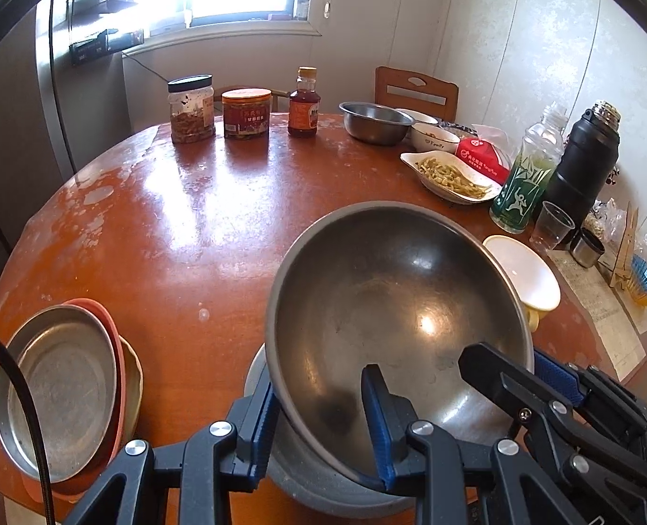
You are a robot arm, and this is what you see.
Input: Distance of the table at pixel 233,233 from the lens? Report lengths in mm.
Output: approx. 321 mm
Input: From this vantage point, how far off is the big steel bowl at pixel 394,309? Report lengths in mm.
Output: approx. 140 mm
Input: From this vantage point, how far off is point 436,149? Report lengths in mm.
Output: approx. 523 mm
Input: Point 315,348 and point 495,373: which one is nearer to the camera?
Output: point 495,373
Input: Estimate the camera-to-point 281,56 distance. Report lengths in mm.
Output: approx. 1092 mm
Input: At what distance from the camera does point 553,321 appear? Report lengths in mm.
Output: approx. 279 mm
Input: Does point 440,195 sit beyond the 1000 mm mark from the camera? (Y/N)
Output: N
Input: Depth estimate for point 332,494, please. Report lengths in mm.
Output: approx. 118 mm
